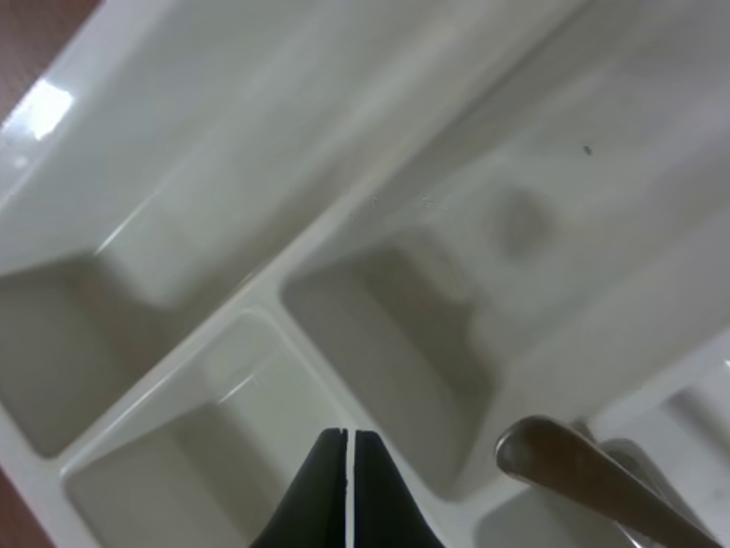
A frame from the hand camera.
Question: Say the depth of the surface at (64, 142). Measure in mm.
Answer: 155 millimeters

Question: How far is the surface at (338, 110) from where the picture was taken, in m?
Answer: 0.18 meters

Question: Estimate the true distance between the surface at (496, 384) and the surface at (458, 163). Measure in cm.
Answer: 8 centimeters

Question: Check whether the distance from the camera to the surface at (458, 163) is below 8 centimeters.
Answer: No

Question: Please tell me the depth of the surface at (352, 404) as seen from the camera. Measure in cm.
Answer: 14 centimeters

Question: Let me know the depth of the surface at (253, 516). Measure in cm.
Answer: 19 centimeters

